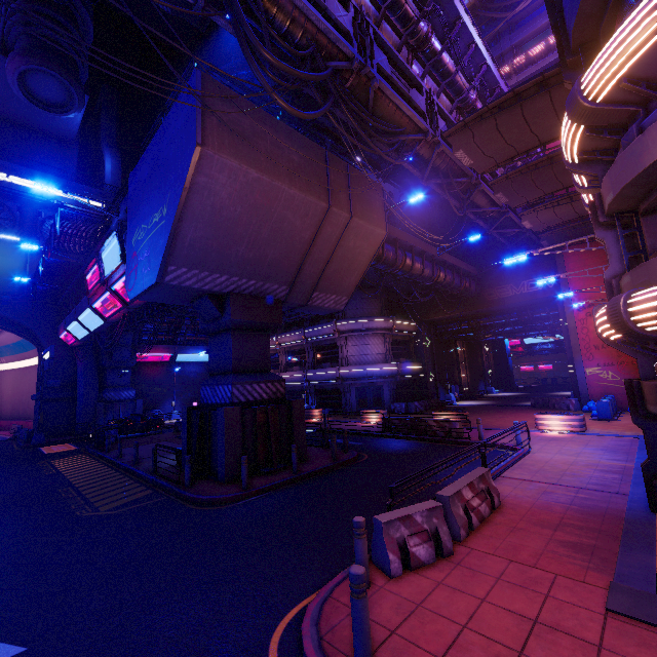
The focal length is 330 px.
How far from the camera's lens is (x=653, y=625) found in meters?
4.34

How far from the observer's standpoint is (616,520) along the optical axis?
7262mm

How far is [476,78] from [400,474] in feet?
62.9

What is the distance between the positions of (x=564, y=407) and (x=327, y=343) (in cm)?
2117

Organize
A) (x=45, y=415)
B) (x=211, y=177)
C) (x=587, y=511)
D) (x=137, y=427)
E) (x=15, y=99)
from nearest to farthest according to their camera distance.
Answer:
(x=587, y=511) → (x=211, y=177) → (x=137, y=427) → (x=45, y=415) → (x=15, y=99)

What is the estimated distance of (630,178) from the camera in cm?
660

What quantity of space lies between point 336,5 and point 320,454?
56.4 feet

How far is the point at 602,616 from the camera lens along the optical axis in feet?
15.0

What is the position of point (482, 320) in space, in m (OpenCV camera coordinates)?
(16.56, -0.83, 35.22)

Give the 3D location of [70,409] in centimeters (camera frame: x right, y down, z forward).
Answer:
(-2489, 777, 3167)

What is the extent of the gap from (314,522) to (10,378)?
5230 centimetres

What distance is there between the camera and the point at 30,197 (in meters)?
34.2

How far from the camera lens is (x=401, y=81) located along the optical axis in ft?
44.0

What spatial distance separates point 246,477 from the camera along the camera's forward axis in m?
11.2

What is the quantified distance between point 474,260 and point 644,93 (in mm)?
28115

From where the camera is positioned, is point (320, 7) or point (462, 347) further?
point (462, 347)

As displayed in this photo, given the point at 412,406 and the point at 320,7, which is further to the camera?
the point at 412,406

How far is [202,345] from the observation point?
43250 mm

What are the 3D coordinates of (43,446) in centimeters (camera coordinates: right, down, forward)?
(-2218, 915, 2558)

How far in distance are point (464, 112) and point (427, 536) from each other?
2089 cm

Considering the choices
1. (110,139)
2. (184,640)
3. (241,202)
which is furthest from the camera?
(110,139)

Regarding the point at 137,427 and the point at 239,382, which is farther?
the point at 137,427

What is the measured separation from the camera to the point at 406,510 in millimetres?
6387
